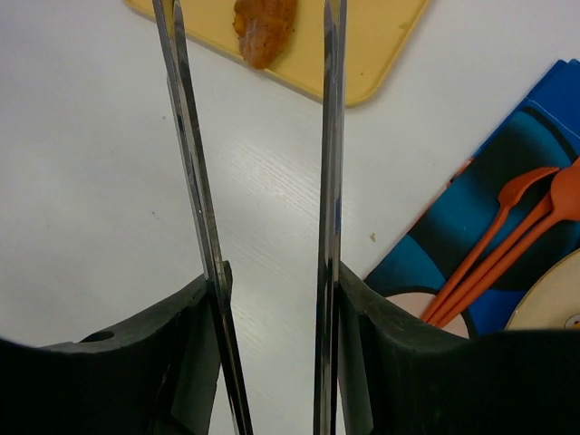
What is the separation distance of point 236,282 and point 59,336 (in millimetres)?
199

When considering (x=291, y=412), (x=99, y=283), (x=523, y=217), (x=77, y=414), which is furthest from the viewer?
(x=99, y=283)

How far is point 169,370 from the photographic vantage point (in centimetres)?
7.6

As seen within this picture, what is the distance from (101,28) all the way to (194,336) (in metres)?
0.426

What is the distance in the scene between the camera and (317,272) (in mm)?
301

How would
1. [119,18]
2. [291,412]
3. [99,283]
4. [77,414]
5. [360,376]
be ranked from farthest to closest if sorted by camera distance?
[119,18] > [99,283] > [291,412] > [360,376] > [77,414]

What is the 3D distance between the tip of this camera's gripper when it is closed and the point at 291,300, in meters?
0.178

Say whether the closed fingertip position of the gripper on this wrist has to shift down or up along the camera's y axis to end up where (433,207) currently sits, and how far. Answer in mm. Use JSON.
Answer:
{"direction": "up", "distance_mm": 29}

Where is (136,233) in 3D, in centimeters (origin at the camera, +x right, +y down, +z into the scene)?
(-15.5, 1.3, 35.7)

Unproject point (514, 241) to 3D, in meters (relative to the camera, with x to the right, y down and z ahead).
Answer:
(0.177, 0.017, 0.282)

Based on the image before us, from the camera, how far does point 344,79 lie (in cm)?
32.8

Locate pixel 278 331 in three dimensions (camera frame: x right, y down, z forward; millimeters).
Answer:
(-12, 99, 319)

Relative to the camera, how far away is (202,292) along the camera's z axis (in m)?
0.106

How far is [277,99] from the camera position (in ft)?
1.125

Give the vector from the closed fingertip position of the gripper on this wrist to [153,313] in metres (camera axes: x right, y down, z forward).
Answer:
(-0.030, 0.004, -0.058)

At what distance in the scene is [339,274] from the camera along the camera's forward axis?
0.124 meters

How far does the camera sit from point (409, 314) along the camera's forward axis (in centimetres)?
8.6

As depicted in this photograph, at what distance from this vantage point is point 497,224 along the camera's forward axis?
0.928 ft

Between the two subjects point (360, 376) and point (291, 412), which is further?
point (291, 412)

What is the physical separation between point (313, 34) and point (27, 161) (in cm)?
33.7

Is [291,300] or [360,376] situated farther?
[291,300]

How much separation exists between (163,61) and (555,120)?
368 millimetres

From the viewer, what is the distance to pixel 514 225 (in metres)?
0.285

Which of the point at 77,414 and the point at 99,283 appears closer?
the point at 77,414

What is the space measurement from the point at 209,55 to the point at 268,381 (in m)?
0.320

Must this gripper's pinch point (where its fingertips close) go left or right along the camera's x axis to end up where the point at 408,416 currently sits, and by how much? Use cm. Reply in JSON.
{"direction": "right", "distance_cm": 2.4}

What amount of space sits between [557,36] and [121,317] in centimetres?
46.9
